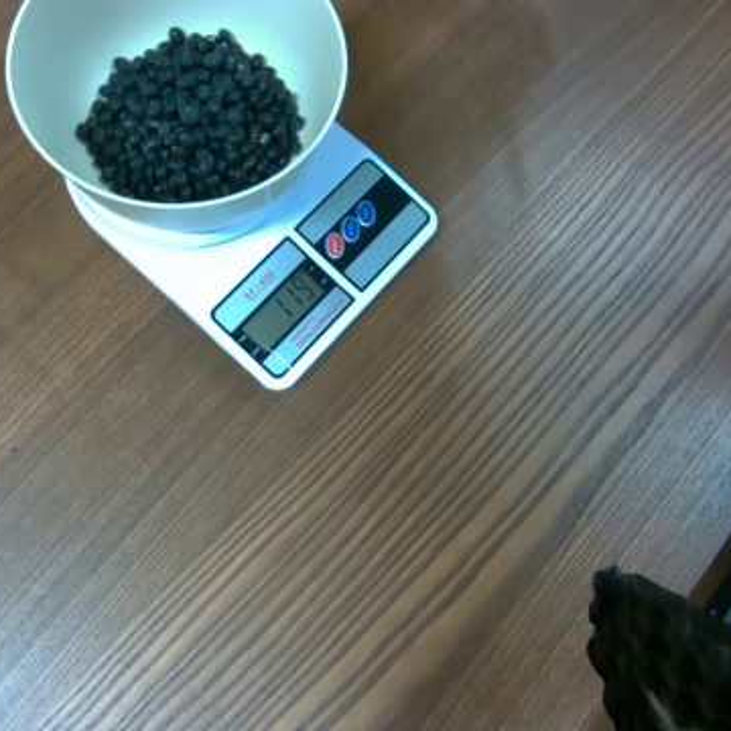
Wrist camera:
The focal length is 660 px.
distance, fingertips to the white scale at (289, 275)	30.1 centimetres
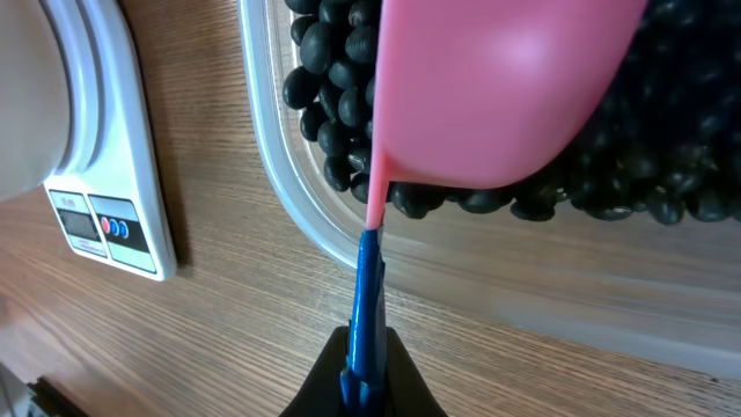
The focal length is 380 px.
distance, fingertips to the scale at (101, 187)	25.1 centimetres
